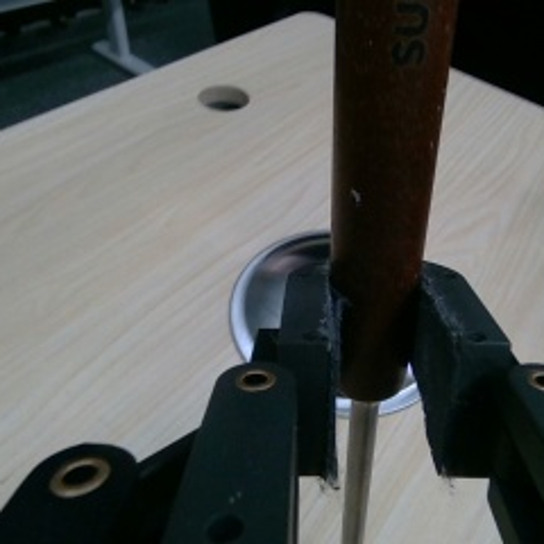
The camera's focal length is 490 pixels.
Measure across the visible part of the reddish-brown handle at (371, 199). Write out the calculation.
Actual size ≈ 1.7 cm
Opposite edges: (331, 198), (429, 201)
Apparent size = sqrt((429 - 331)^2 + (201 - 198)^2) = 98 px
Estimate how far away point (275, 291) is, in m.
0.32
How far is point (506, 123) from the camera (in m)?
0.52
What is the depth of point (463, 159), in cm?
46.4
